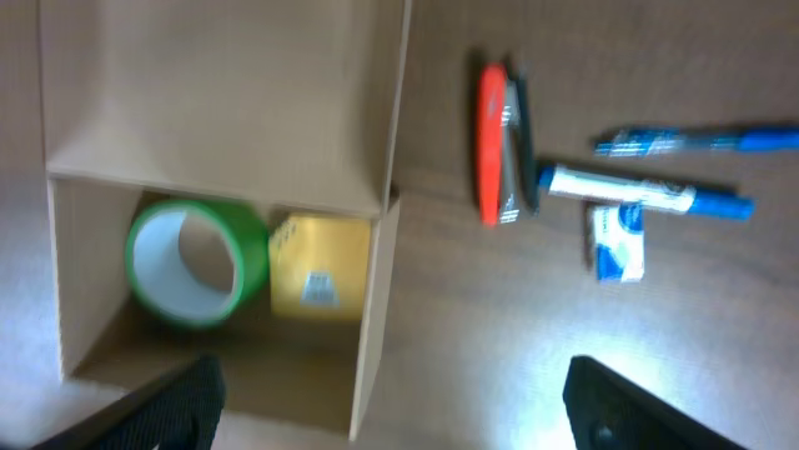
Q1. Does the hollow green tape roll appear somewhere other than left of the photo's centre?
A1. no

Q2. Would the hollow green tape roll be on the left or right hand side of a person looking over the camera's shoulder?
A2. left

